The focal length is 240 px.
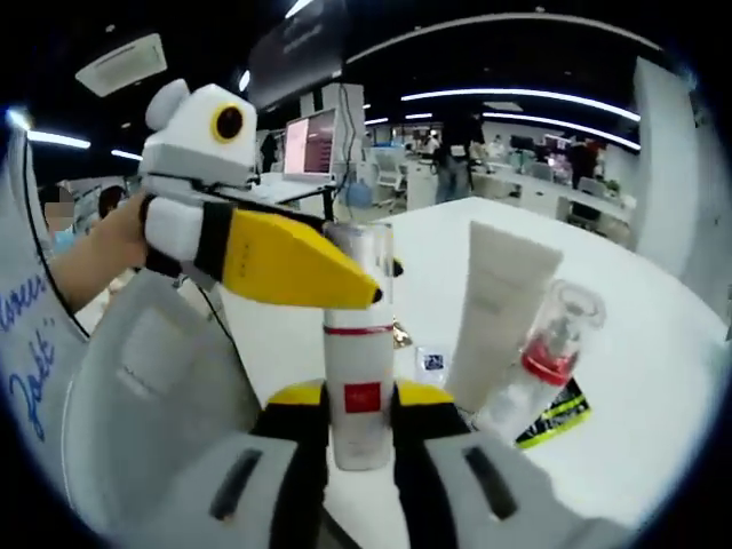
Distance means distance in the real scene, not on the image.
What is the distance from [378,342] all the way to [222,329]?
344mm

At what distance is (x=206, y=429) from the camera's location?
0.566 ft

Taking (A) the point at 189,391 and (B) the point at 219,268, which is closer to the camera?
(B) the point at 219,268

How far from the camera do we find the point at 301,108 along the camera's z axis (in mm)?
3918

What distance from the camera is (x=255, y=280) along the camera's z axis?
72 mm

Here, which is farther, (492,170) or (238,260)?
(492,170)

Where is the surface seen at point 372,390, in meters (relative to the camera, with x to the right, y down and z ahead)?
(0.003, 0.048, 0.089)

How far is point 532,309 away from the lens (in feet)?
0.365

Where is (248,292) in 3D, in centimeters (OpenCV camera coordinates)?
(-3.8, 0.6, 7.3)

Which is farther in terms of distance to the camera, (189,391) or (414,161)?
(414,161)

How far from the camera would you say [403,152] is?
303.4 centimetres

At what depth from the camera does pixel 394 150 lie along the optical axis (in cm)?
306.1

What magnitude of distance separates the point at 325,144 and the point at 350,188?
3086 millimetres

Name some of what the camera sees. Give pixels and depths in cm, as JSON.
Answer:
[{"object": "tall white bottle", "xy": [359, 395], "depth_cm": 8.8}, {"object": "red-collared pump bottle", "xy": [538, 366], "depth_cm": 10.4}, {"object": "white tube", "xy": [498, 309], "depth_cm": 12.8}]

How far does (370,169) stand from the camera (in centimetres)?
342.4

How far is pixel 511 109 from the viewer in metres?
3.468

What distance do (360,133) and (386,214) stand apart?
2.169 m

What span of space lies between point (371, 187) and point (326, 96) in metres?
2.119
